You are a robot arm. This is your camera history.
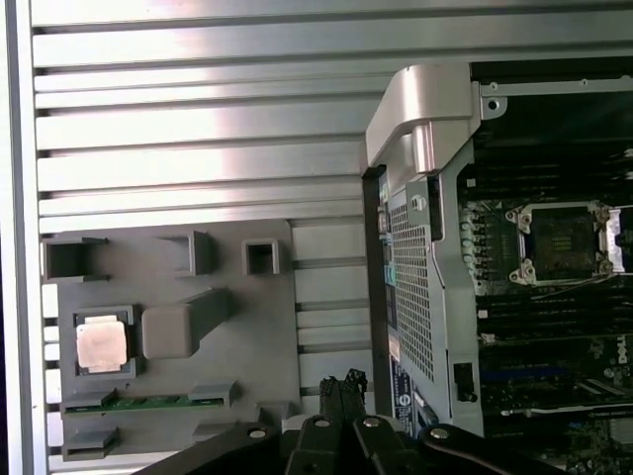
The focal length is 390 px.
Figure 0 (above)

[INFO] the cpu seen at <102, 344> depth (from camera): 13.5 in.
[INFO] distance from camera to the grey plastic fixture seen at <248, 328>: 14.3 in.
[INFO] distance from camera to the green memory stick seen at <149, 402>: 13.6 in.
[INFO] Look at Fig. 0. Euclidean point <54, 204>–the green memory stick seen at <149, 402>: 8.1 in.
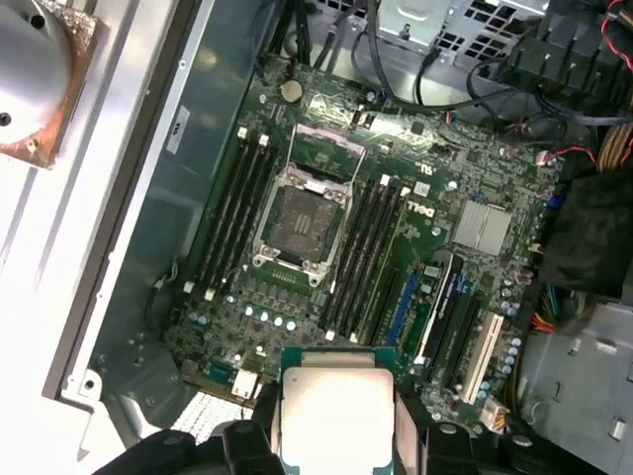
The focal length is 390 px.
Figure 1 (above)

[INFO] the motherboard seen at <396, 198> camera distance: 14.2 in.
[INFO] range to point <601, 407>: 10.6 in.
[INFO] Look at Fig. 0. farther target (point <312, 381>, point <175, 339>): Point <312, 381>.
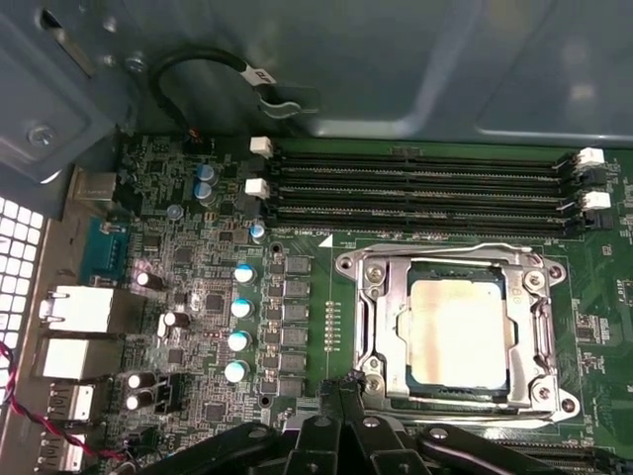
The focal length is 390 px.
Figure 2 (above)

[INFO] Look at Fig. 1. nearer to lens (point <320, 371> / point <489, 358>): Point <320, 371>.
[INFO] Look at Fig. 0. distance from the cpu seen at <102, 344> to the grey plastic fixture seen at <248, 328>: 5.1 in.
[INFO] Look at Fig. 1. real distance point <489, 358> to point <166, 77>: 13.4 in.
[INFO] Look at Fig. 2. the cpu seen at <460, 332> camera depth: 6.4 in.
